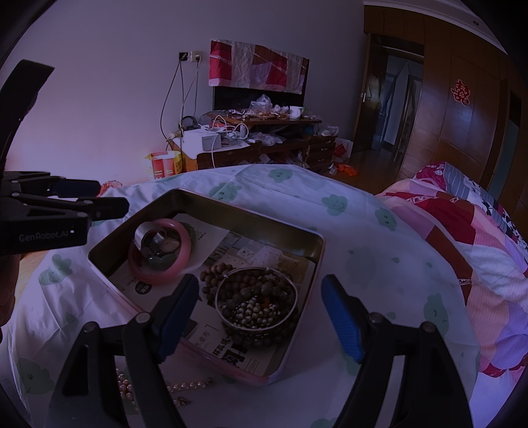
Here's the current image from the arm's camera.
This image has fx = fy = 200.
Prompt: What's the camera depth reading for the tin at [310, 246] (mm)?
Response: 208 mm.

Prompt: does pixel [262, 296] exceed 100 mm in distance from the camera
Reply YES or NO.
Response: YES.

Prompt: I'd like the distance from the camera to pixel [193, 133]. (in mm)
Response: 1004 mm.

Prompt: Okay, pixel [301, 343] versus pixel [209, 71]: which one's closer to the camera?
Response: Pixel [301, 343].

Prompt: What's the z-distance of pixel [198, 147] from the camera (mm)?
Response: 996 mm.

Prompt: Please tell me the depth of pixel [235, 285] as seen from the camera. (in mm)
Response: 167 mm.

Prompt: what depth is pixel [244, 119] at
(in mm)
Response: 1162 mm.

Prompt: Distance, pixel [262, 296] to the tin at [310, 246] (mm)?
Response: 80 mm.

